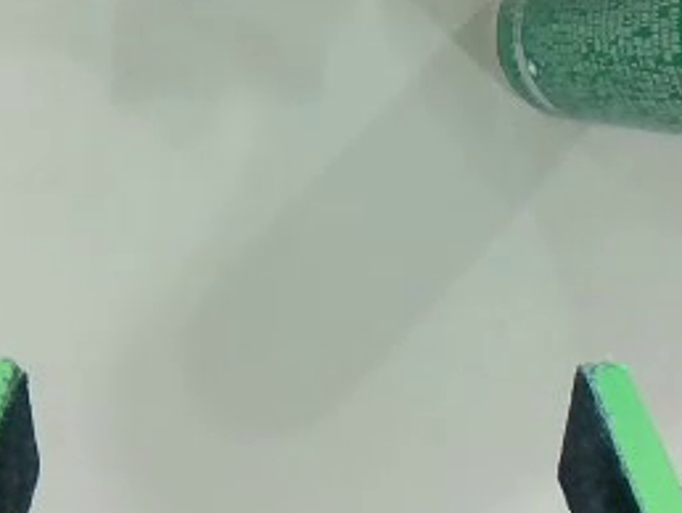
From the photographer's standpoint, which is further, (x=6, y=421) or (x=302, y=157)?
(x=302, y=157)

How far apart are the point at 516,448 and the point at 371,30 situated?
14.3 centimetres

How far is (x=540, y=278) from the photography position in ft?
0.97

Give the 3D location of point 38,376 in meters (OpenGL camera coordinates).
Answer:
(-0.089, -0.037, -0.273)

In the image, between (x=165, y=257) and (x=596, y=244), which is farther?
(x=596, y=244)

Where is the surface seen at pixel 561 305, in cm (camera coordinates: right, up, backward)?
(7.0, -1.6, -30.0)

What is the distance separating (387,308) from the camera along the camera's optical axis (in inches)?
11.38

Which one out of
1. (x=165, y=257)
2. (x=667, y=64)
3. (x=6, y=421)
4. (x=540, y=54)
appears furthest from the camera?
(x=165, y=257)

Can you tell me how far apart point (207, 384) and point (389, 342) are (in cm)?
5.6

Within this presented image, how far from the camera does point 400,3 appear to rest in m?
0.27

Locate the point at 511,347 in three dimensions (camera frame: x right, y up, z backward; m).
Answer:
(0.054, -0.029, -0.300)

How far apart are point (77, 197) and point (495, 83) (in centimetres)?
12.7

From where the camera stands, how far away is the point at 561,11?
23.2 cm

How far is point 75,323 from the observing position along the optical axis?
0.893 ft

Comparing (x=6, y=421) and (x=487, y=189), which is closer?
(x=6, y=421)

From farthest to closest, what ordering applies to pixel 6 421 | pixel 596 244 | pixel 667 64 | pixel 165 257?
pixel 596 244, pixel 165 257, pixel 667 64, pixel 6 421

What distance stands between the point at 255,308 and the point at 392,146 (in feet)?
0.20

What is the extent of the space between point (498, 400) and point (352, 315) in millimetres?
57

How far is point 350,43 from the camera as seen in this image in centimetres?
27.0

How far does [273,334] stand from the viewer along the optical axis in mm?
284

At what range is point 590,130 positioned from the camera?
290 millimetres

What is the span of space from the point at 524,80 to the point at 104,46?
12.0 centimetres

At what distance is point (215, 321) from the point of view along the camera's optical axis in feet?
0.92
